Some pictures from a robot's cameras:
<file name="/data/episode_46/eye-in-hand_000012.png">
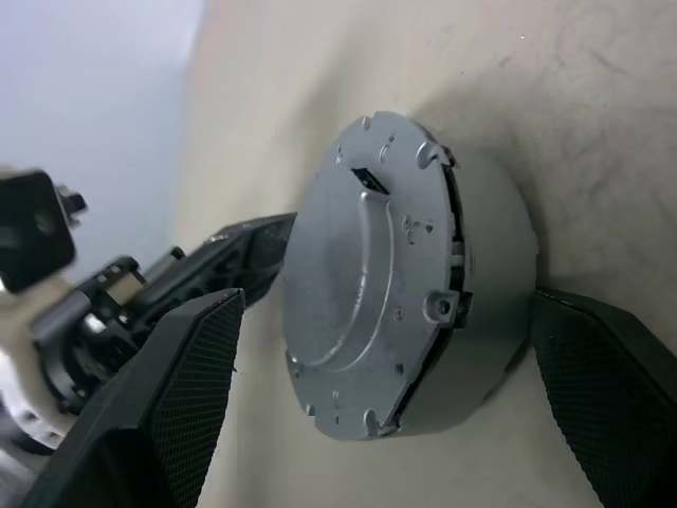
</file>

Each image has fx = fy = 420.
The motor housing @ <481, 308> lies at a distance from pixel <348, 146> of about 6 cm.
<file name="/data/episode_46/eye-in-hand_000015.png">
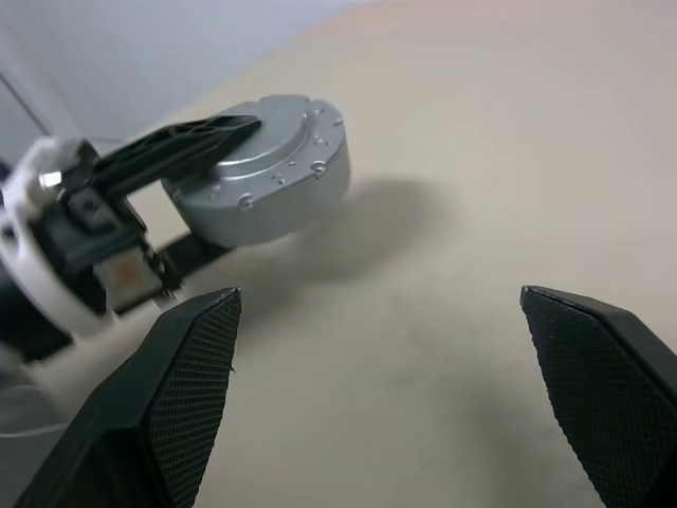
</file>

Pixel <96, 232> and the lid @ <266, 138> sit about 8 cm from each other.
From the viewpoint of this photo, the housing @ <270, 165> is 17 cm away.
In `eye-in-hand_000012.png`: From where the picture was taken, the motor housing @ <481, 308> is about 8 cm away.
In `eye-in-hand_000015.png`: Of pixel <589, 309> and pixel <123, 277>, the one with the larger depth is pixel <123, 277>.
